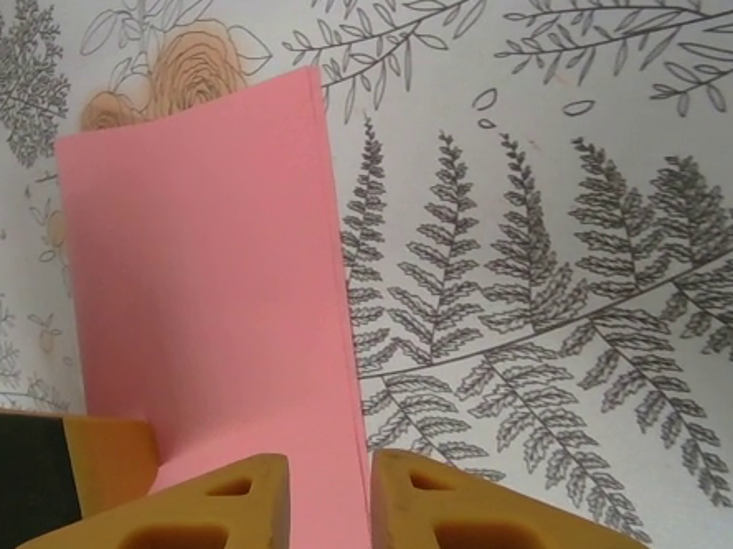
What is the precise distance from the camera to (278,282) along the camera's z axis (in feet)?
0.507

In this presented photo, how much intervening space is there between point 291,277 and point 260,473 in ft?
0.240

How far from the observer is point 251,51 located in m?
0.150

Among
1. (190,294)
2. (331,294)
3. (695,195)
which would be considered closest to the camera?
(695,195)

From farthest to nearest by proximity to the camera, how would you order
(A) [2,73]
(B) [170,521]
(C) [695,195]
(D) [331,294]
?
(A) [2,73]
(D) [331,294]
(C) [695,195]
(B) [170,521]

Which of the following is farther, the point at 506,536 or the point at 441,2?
the point at 441,2

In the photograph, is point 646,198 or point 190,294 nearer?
point 646,198

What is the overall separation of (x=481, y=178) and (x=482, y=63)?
0.021 meters

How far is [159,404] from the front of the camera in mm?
188

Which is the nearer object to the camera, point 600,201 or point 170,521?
point 170,521

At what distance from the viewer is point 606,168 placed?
109 mm

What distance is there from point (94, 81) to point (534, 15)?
0.134 meters

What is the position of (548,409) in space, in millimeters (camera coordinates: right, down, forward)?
(33, 24, 120)

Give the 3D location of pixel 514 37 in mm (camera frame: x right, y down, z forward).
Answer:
(26, -42, 114)

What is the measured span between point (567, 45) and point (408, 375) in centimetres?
7.0

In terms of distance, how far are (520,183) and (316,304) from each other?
5.5cm

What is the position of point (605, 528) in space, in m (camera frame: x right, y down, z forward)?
(0.025, 0.027, 0.072)

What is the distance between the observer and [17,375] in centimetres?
24.0

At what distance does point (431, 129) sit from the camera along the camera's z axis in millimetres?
126

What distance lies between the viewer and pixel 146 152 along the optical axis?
0.178 metres

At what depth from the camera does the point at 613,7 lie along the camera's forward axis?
0.105m

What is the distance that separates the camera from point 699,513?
108 mm

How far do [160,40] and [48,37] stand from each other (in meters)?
0.058
